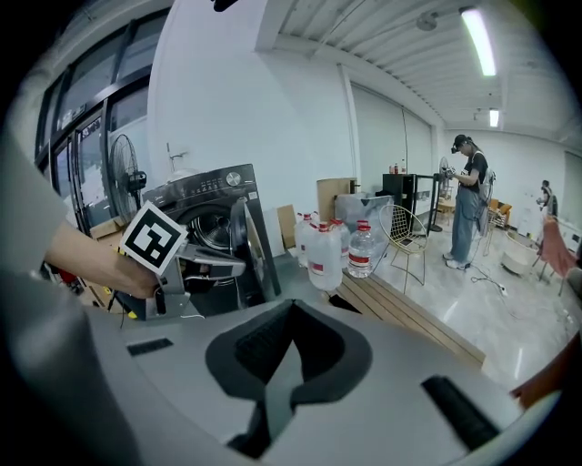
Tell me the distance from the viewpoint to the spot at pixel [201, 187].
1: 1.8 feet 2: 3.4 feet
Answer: 1: 1.8 feet
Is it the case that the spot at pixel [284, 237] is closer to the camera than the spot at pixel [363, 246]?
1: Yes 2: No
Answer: 2: No
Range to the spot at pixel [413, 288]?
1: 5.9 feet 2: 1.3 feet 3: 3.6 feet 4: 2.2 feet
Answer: 3: 3.6 feet
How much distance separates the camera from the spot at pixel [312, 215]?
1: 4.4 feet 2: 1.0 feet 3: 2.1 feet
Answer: 1: 4.4 feet
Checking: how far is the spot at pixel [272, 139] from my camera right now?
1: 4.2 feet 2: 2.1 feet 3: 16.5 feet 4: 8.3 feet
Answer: 1: 4.2 feet
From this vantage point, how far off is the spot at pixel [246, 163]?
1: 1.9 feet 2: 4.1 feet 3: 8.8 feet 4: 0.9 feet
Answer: 2: 4.1 feet
